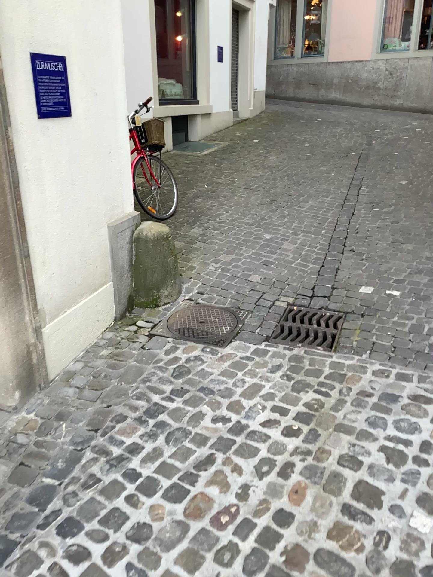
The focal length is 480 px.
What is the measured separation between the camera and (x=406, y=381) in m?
2.44

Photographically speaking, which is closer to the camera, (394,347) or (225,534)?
(225,534)

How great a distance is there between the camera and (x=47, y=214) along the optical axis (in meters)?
2.36

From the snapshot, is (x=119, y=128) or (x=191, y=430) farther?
(x=119, y=128)

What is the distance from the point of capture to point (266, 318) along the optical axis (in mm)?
3180

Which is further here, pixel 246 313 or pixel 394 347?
pixel 246 313

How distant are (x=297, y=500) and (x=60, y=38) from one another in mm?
2325

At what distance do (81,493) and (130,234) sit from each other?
1.76m

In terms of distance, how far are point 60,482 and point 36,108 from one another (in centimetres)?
164

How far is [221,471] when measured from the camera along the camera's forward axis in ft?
6.35

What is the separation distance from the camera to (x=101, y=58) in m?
2.70

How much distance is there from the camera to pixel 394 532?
1635 millimetres

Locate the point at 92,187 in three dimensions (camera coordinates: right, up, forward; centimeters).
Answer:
(-70, 54, 273)

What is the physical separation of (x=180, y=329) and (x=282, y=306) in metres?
0.74

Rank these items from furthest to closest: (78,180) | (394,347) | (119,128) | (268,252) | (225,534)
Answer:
1. (268,252)
2. (119,128)
3. (394,347)
4. (78,180)
5. (225,534)

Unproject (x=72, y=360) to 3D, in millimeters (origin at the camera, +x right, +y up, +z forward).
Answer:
(-818, -448, 2727)

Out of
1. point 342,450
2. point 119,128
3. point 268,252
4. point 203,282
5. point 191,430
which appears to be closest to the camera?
point 342,450

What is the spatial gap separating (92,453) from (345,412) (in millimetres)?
1157

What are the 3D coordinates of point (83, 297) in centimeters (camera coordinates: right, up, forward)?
(-76, -9, 275)

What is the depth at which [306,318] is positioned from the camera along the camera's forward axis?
317 centimetres

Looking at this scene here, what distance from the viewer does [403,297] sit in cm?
330

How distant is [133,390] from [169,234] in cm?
153

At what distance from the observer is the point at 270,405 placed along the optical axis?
2.32m
